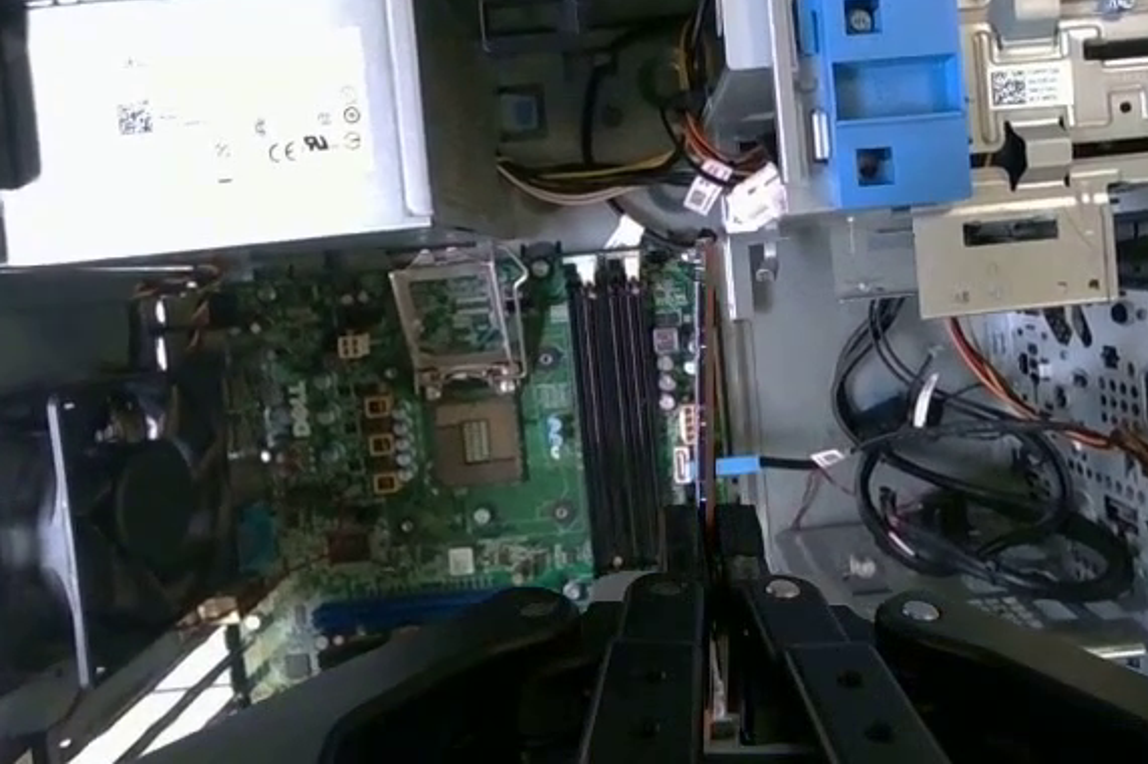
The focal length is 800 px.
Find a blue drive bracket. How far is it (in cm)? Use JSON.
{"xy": [877, 19], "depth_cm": 22.7}
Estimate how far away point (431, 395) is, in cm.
37.8
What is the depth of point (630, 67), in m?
0.39
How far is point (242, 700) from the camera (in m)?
0.39
